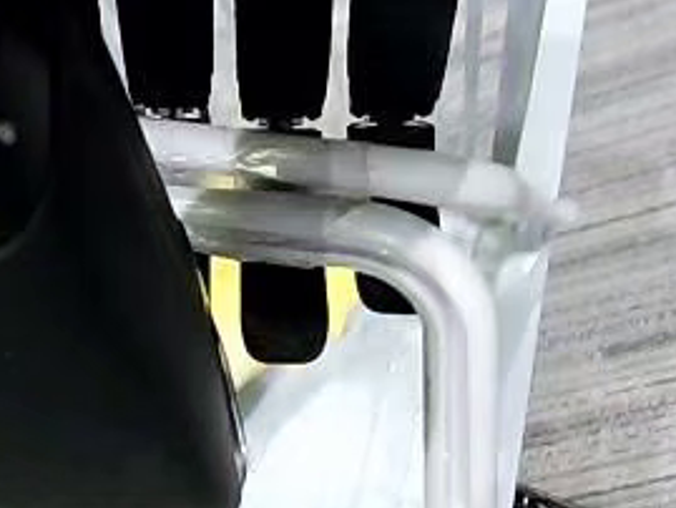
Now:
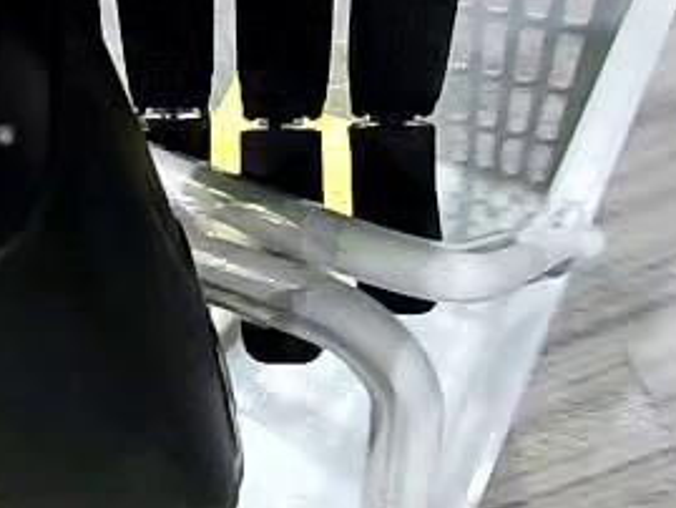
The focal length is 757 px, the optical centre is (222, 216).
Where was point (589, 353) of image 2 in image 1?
[669, 358]
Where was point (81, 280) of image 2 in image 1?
on the gripper
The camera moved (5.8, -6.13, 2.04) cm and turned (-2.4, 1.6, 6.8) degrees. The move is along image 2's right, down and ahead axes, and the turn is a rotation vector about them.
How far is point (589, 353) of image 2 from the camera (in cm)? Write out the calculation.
Match in image 1: (669, 358)
Lens distortion: small
Without the rotation = (669, 358) rotated by (2.4, -1.6, -6.8) degrees = (650, 272)
Disparity in y = 272 - 353 = -81 px
Pixels from centre = 272 - 216 = 56 px
Depth = (focal length · move down - pixels from centre · move ahead) / disparity = (757 · (-6.13) - 56 · 2.04) / (-81) = (-4640.41 - 114.24) / (-81) = -4754.65 / (-81) = 58.7 cm
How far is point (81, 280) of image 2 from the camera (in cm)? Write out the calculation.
Match in image 1: it moves with the camera, so can't triangulate
Depth ≈ 6.3 cm
